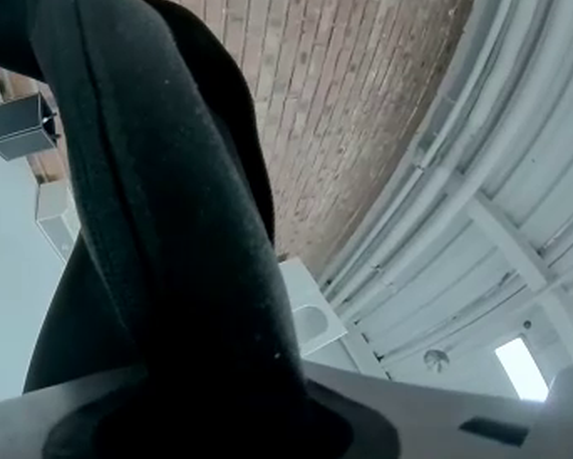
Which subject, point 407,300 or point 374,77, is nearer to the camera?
point 374,77

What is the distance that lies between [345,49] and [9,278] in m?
1.120

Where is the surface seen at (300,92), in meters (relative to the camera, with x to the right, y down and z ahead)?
(0.066, -0.462, 0.827)

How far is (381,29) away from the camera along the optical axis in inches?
31.63

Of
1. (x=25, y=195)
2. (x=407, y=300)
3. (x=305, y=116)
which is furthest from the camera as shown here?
(x=407, y=300)

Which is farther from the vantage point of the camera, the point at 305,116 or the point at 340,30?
the point at 305,116

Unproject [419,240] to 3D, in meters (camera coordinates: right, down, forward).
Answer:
(0.862, 0.067, 1.646)

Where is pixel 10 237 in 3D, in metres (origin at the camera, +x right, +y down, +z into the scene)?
(-0.508, 0.013, 0.295)

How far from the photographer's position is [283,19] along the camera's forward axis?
603 millimetres

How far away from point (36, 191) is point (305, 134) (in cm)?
94.2

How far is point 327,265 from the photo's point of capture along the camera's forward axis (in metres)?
2.421

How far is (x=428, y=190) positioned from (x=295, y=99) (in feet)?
3.499

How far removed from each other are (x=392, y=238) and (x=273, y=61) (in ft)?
4.771

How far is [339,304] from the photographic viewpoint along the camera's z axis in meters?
2.487

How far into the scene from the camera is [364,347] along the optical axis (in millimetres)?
2786

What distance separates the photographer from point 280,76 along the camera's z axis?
0.738 m

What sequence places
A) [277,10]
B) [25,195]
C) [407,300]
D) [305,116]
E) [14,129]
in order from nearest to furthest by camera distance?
[14,129]
[25,195]
[277,10]
[305,116]
[407,300]

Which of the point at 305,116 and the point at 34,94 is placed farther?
the point at 305,116

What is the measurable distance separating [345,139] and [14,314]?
1.282 metres

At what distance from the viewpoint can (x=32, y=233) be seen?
0.394 m

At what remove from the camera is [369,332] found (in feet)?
9.119

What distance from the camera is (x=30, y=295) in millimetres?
328

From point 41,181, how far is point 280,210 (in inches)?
40.54
